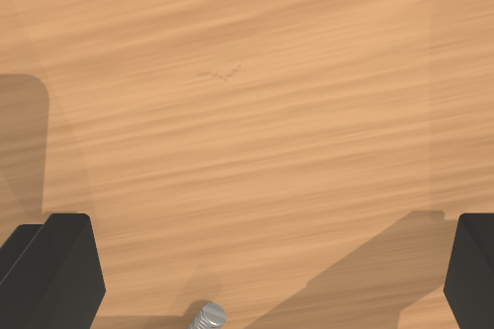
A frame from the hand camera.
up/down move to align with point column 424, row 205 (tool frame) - 0.2 in up
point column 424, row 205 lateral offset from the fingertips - 1.2 in to the right
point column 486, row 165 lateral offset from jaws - 1.6 in to the right
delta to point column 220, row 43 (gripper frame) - 0.4 in to the left / 1.5 in up / 0.3 in forward
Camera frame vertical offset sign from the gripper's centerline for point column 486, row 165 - Up
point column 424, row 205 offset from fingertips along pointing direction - 0.3 in
